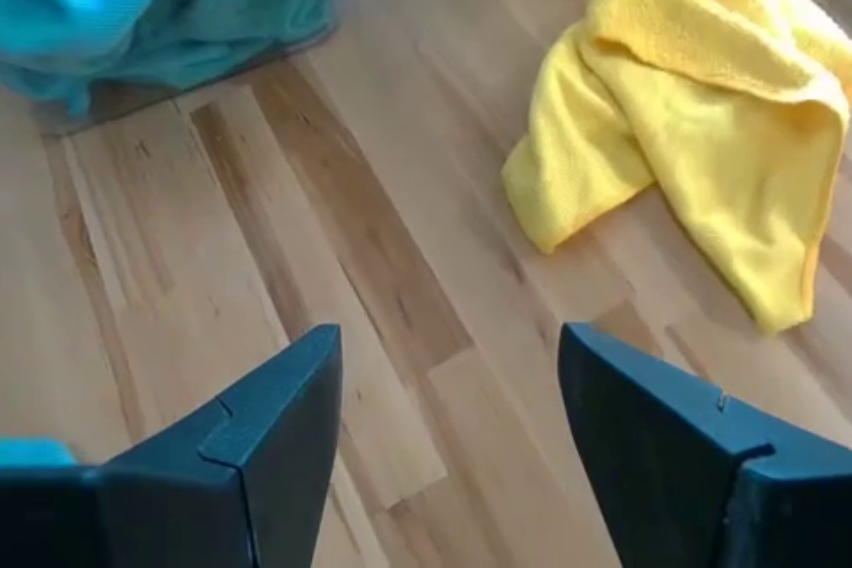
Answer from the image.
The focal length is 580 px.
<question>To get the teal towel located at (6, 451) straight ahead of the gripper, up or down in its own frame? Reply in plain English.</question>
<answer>For pointing at the teal towel located at (6, 451), the required vertical shift in the gripper's own frame is down.</answer>
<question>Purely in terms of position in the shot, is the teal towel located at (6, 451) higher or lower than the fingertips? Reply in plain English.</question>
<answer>In the shot, the teal towel located at (6, 451) appears lower than the fingertips.</answer>
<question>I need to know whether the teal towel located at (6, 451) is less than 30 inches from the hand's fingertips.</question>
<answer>Yes</answer>
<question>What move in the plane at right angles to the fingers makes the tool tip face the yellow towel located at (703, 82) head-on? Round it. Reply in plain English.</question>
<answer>The end effector points straight at the yellow towel located at (703, 82) after shifting 6 inches to the right and 1 inch up.</answer>
